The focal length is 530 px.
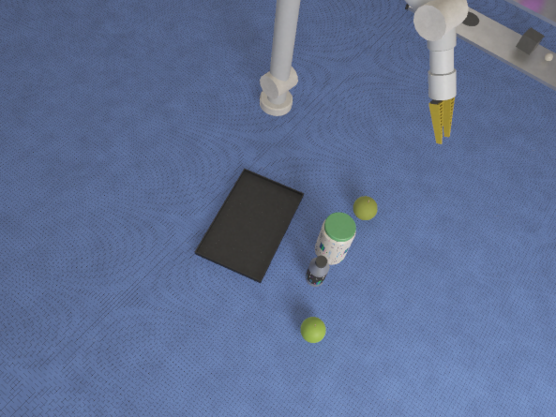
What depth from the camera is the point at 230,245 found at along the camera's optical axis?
1459mm

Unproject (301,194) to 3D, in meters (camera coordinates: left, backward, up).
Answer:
(-0.070, -1.563, 0.042)

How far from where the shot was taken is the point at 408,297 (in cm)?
143.8

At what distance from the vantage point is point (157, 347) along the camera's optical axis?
1.306 metres

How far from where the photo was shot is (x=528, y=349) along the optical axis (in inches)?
54.94

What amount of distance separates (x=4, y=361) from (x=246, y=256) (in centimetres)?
62.1

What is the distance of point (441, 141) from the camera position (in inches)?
50.04

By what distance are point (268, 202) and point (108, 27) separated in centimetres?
89.4

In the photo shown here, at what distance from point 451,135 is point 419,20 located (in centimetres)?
70.8

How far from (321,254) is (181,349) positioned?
434 millimetres

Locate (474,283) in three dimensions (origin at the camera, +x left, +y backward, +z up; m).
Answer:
(-0.558, -1.479, -0.212)

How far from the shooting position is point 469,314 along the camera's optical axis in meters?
1.430

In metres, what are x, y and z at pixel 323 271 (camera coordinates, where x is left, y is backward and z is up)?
(-0.119, -1.358, -0.161)

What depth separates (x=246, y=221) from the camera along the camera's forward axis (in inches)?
59.17

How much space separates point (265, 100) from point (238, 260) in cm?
56.2

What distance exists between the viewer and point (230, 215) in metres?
1.507

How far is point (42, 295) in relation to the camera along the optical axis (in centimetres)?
134.3
